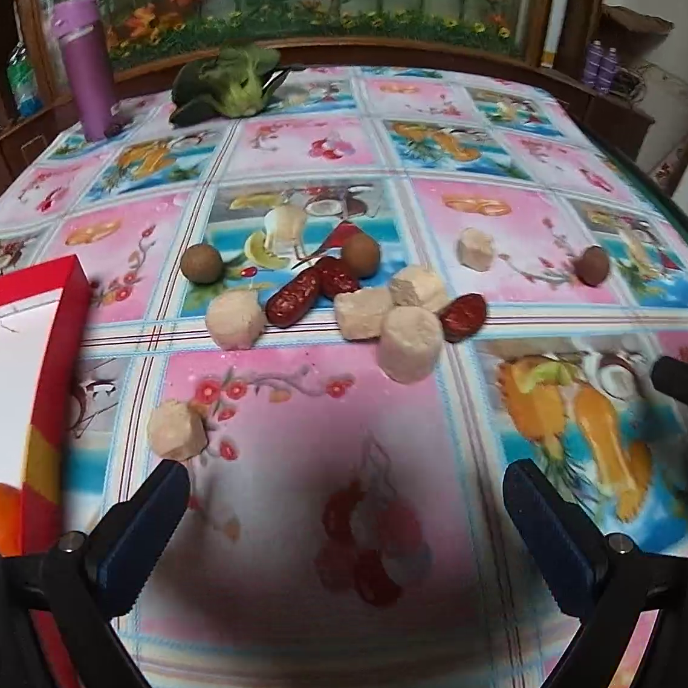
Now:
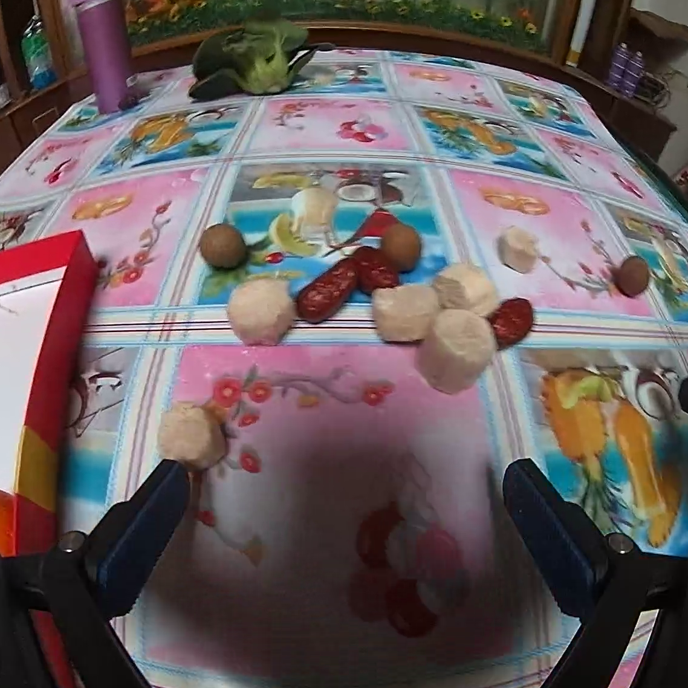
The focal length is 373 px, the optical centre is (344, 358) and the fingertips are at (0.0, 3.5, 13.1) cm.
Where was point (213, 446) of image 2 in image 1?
[196, 438]
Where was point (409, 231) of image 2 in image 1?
[368, 240]
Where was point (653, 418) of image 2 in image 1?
[617, 399]
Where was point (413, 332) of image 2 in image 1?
[369, 330]
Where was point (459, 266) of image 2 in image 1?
[414, 268]
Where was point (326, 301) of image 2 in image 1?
[292, 307]
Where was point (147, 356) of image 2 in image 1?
[137, 364]
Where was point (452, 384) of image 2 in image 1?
[406, 374]
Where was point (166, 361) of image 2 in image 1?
[154, 367]
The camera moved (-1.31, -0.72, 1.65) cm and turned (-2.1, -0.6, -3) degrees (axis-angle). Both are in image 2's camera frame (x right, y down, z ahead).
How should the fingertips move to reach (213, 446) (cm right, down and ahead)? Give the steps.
In image 1: (196, 438)
Lens distortion: small
Without the rotation = (196, 438) rotated by (2.1, 0.6, 3) degrees = (198, 416)
Disparity in y = 416 - 446 = -30 px
Pixels from centre = 416 - 358 = 58 px
Depth = (focal length * move down - pixels from centre * move ahead) / disparity = (373 * (-0.72) - 58 * 1.65) / (-30) = (-268.56 - 95.7) / (-30) = -364.26 / (-30) = 12.1 cm
Right of the camera ~ -4.6 cm
Down from the camera ~ 3.1 cm
From the fingertips = (right, down, depth) - fingertips = (-4.6, 3.1, 12.1) - (0.0, 3.5, 13.1) = (-4.6, -0.4, -1.0) cm
Between the fingers? maybe
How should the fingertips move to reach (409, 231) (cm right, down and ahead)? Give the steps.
In image 1: (368, 240)
Lens distortion: too large to triangulate
Depth ~ 16.3 cm
Right of the camera ~ 3.0 cm
Down from the camera ~ -5.8 cm
From the fingertips = (right, down, depth) - fingertips = (3.0, -5.8, 16.3) - (0.0, 3.5, 13.1) = (3.0, -9.3, 3.2) cm
Between the fingers? no
